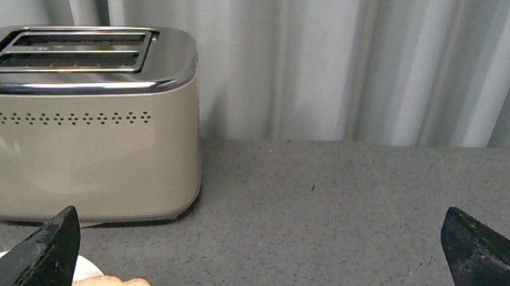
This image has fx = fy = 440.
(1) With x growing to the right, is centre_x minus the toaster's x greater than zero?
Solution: yes
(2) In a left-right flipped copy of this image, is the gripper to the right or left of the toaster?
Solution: left
